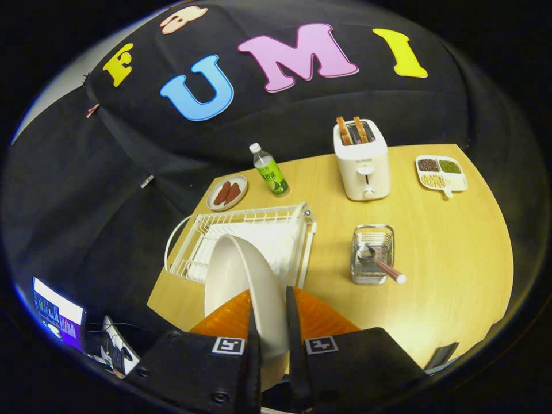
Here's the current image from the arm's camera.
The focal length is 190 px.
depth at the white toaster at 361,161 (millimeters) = 370
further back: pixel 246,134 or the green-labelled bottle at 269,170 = pixel 246,134
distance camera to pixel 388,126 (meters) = 0.575
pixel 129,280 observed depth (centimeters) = 71.6
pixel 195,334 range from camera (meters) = 0.063
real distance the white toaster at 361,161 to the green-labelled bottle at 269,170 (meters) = 0.267
